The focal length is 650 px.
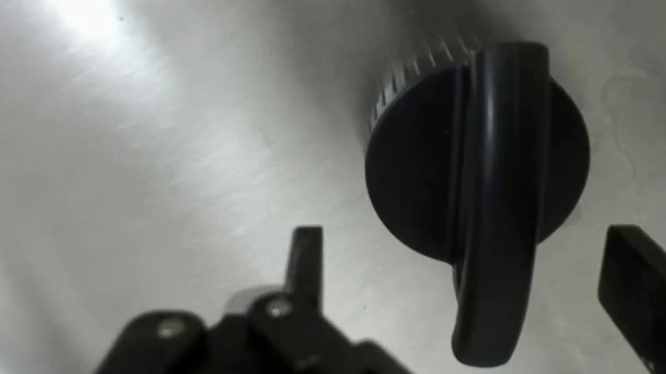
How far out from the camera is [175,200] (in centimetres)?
24.1

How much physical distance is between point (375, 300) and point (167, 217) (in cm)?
8.6

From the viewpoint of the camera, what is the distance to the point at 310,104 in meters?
0.221

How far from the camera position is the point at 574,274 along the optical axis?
0.806 feet

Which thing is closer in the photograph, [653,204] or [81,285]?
[653,204]

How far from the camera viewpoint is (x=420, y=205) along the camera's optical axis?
0.198 meters

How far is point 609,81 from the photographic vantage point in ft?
0.697

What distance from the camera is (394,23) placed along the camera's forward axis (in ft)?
0.682

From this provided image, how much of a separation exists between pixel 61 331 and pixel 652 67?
24.4 cm

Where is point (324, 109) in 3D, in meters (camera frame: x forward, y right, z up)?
(0.222, -0.003, 0.026)

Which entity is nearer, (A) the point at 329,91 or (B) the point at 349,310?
(A) the point at 329,91

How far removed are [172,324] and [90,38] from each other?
13.6cm

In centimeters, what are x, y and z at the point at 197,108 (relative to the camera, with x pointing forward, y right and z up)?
(22.4, -4.6, 2.7)

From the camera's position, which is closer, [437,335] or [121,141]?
[121,141]

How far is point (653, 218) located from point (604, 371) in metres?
0.072

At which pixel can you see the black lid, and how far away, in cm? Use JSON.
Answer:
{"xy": [489, 167], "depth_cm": 16.5}

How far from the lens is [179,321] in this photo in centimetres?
11.4

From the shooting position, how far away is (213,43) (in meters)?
0.214
